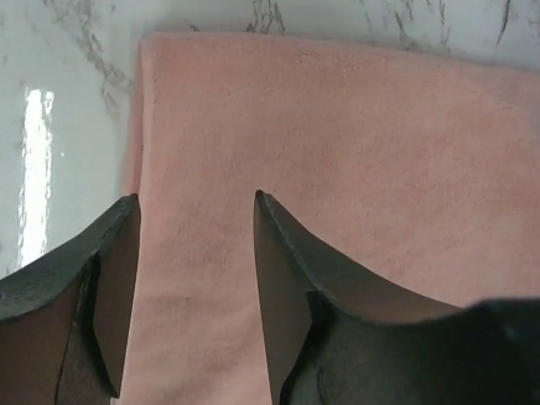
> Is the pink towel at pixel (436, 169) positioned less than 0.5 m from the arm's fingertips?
yes
